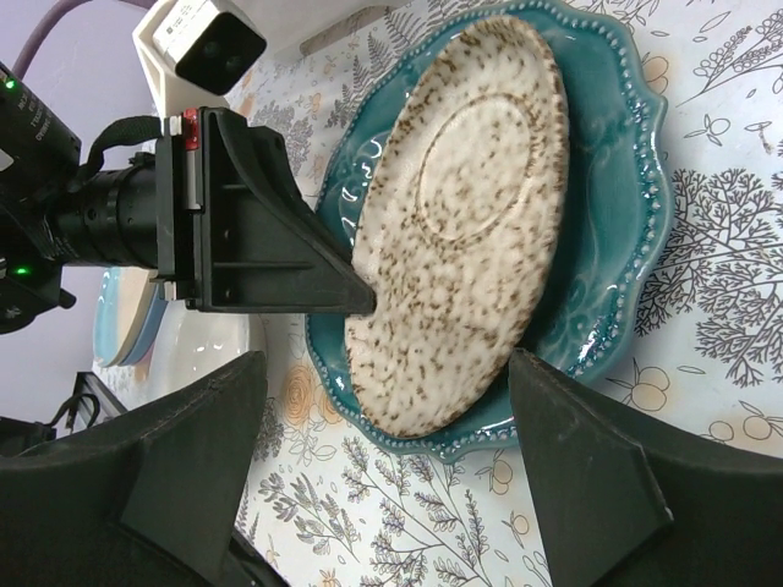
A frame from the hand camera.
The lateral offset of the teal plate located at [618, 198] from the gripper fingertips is eight centimetres right.
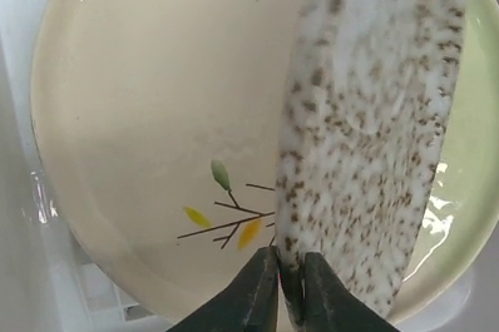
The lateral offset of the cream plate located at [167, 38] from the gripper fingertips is five centimetres left.
